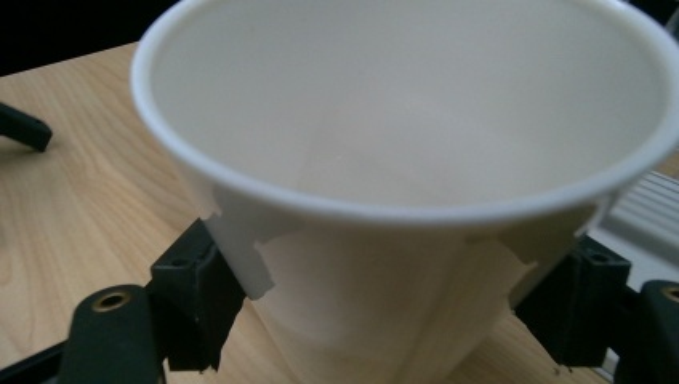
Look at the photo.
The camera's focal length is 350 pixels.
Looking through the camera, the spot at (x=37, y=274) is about 187 mm away.
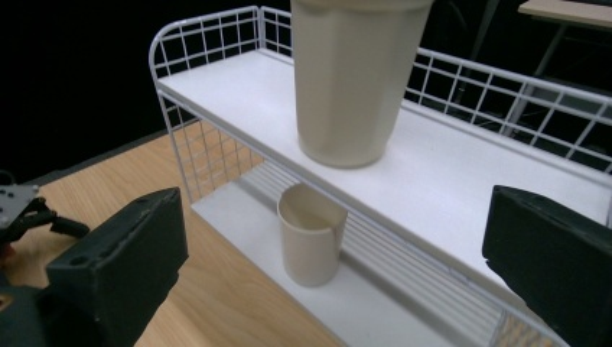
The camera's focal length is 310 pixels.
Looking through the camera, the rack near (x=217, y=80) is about 334 mm away.
